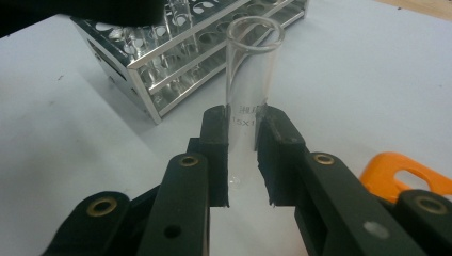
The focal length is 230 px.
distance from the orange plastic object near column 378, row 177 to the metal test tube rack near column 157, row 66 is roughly eighteen centimetres
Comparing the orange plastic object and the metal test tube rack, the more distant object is the metal test tube rack.
